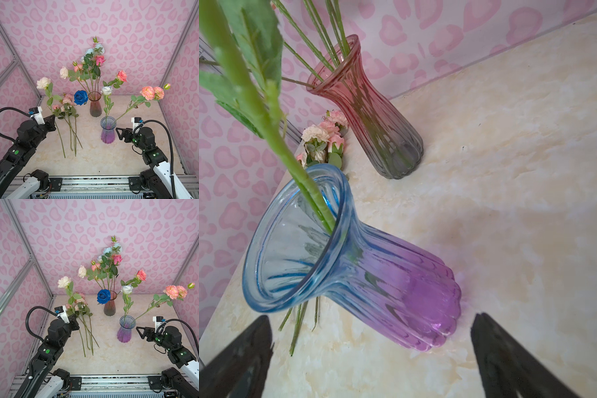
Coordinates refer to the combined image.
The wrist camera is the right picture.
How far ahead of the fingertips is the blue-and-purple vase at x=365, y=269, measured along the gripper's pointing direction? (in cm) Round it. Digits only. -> 6
